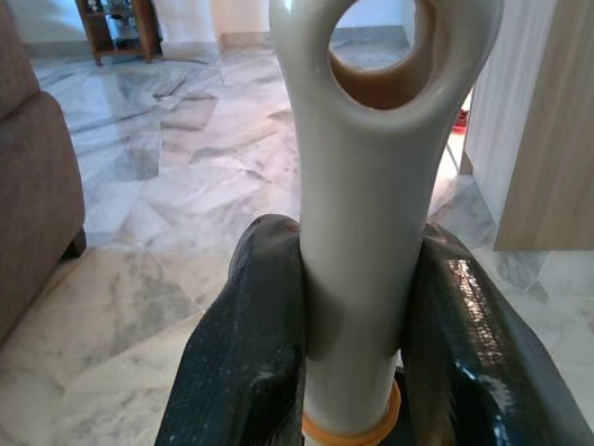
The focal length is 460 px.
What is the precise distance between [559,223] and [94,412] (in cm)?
110.5

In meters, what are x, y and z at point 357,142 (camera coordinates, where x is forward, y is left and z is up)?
(0.060, -0.008, 0.011)

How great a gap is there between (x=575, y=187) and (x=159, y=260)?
40.89 inches

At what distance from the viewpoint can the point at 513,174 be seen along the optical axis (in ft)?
3.350

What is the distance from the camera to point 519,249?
1148 mm

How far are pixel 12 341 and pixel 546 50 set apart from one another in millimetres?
1270

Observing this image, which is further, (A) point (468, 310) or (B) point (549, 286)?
(B) point (549, 286)

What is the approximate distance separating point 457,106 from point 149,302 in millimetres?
1136

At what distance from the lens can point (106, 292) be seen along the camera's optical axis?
3.778 ft

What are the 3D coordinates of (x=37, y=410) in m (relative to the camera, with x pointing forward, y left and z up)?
(0.912, 0.497, -0.360)

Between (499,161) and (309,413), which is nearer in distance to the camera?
(309,413)

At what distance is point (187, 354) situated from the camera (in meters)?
0.066

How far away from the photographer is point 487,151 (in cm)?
118.9

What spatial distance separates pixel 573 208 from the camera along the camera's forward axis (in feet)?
3.490

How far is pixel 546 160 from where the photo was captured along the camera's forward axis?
0.990 metres

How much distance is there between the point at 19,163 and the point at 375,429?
103.3 centimetres

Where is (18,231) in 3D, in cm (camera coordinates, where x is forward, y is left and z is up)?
(95.6, 56.4, -1.7)

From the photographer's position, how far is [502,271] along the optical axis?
1096 mm

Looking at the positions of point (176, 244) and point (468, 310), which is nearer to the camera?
point (468, 310)

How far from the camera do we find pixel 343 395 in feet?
0.310

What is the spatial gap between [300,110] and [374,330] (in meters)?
0.041

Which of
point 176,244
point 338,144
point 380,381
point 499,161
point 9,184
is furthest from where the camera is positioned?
point 176,244

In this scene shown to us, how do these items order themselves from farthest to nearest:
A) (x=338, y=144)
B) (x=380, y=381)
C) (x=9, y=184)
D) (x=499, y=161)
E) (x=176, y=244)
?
(x=176, y=244) > (x=499, y=161) > (x=9, y=184) > (x=380, y=381) > (x=338, y=144)
